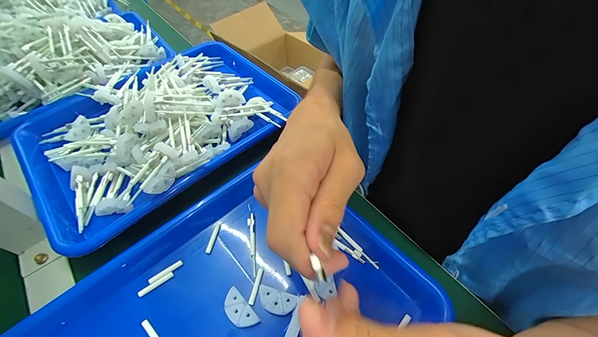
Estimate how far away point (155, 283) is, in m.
0.265
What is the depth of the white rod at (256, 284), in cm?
26.2
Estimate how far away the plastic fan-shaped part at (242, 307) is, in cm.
24.9
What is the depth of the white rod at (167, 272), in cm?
27.3
